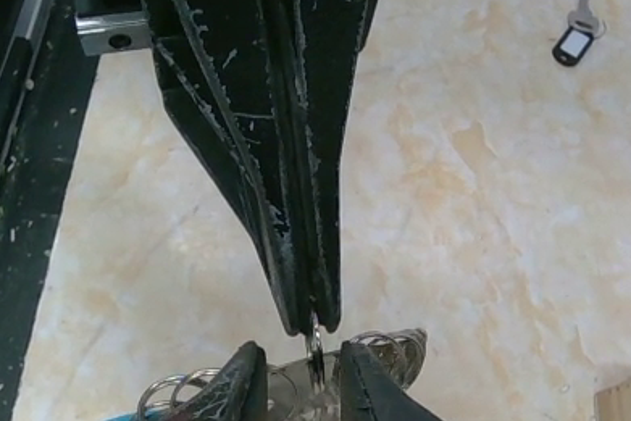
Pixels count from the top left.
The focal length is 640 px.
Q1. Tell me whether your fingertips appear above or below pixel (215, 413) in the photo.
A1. above

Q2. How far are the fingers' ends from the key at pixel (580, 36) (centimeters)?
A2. 44.3

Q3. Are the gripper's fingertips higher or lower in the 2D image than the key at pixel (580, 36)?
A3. lower

